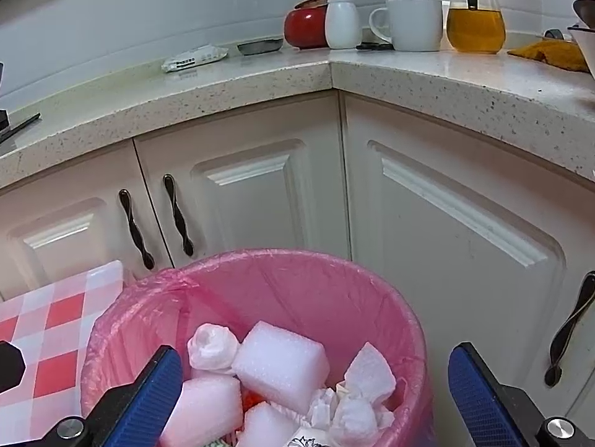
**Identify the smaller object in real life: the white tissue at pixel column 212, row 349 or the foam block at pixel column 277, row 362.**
the white tissue

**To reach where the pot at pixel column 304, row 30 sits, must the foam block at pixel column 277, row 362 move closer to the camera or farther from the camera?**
farther

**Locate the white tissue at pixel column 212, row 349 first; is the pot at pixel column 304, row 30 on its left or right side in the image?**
right

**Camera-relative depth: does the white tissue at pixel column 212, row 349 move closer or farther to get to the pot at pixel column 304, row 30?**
farther

